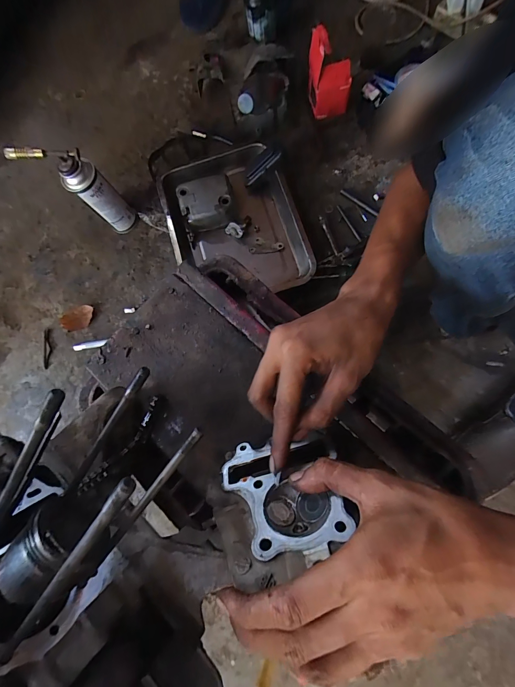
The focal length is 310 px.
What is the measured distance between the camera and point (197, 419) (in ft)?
1.13

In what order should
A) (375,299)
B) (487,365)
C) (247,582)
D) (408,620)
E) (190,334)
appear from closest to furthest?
1. (408,620)
2. (247,582)
3. (375,299)
4. (190,334)
5. (487,365)

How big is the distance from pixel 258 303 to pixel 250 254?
0.32 metres

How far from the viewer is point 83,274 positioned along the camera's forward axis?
0.74m

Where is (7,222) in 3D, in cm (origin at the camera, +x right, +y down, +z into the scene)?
(-62.2, -30.1, 78.3)

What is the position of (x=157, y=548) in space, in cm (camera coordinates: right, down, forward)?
(-8.8, 18.0, 27.6)

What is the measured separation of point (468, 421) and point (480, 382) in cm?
7.7

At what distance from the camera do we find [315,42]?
0.61 metres

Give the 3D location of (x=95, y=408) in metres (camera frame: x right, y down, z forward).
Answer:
(-0.163, 0.065, 0.317)

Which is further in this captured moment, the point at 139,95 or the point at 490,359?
the point at 139,95

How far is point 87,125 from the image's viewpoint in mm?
808

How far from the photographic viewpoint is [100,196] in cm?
61.1

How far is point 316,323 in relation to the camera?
25.5 cm

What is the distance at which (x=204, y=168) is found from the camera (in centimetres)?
69.3

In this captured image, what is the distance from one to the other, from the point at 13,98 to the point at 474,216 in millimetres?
1102

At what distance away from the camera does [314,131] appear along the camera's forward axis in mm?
722

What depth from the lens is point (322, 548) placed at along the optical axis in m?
0.20

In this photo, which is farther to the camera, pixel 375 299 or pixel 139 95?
pixel 139 95

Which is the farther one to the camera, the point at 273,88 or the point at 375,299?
the point at 273,88

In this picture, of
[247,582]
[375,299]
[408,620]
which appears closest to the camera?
[408,620]

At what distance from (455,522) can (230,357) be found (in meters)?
0.24

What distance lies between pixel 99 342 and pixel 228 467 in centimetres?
52.1

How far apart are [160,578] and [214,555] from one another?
47 millimetres
